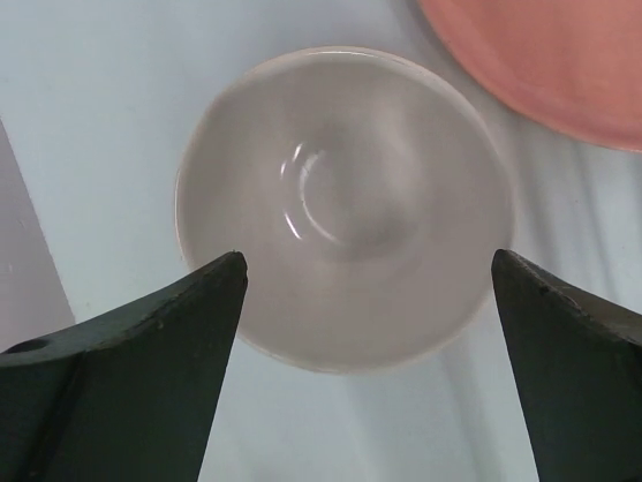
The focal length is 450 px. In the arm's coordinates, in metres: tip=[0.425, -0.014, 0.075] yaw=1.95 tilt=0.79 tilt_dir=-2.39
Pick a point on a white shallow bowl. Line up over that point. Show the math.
White shallow bowl: at (341, 165)
Going straight down, the gripper lands at: (414, 227)
Error right in the picture ~ -0.034 m
Error up in the picture ~ 0.028 m
Picture right, in the arm's axes = (cos(yaw), sin(yaw)) = (cos(1.95), sin(1.95)) = (-0.370, 0.929)
Picture up, in the arm's axes = (-sin(yaw), cos(yaw)) = (-0.929, -0.370)
Move = error right * picture right + error up * picture up = -0.034 * (-0.370, 0.929) + 0.028 * (-0.929, -0.370) = (-0.013, -0.042) m
New position = tip + move = (0.425, -0.014) + (-0.013, -0.042) = (0.412, -0.056) m
Distance to move = sqrt((-0.013)**2 + (-0.042)**2) = 0.044 m
Lined up already (within 0.02 m)? 0.044 >= 0.02, so no
